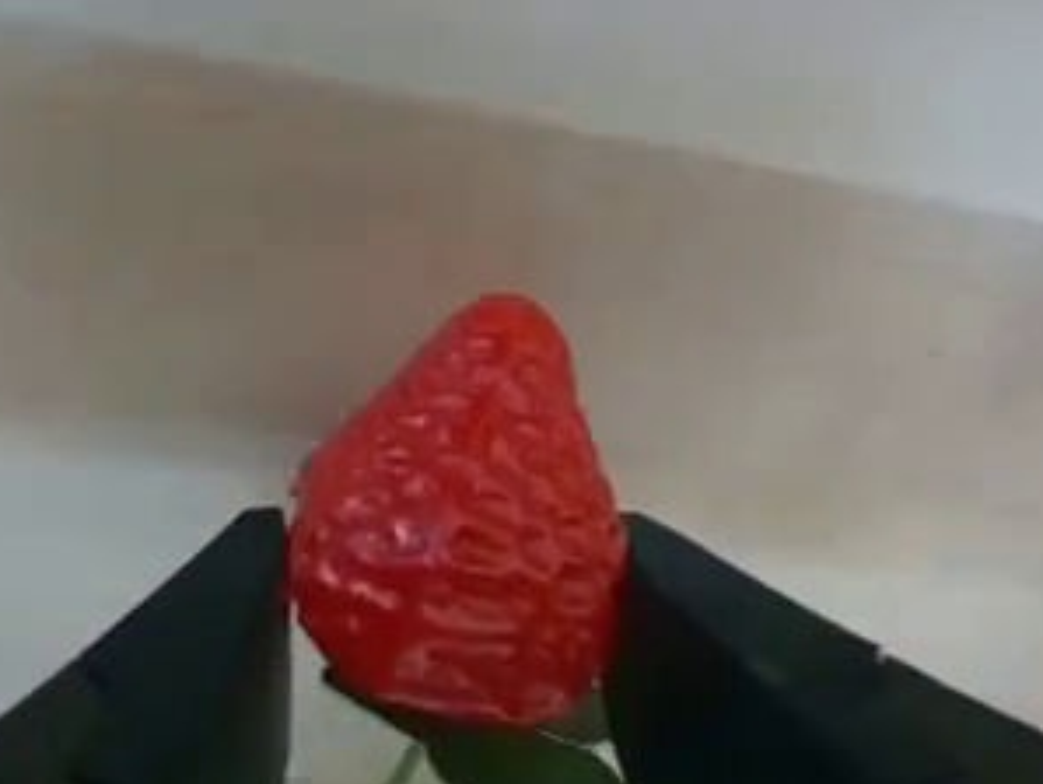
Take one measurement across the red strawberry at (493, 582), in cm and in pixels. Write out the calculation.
Physical size ~ 2.8 cm
Edges: (311, 641), (628, 539)
Apparent size = sqrt((628 - 311)**2 + (641 - 539)**2) = 333 px
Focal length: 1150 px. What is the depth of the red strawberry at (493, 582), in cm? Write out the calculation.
Distance from the camera = focal length * physical size / apparent size = 1150 * 2.8 / 333 = 9.7 cm
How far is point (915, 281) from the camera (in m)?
0.12
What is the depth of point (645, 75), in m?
0.11
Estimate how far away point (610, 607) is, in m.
0.10
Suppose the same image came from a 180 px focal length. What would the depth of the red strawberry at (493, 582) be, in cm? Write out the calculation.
Distance from the camera = focal length * physical size / apparent size = 180 * 2.8 / 333 = 1.5 cm
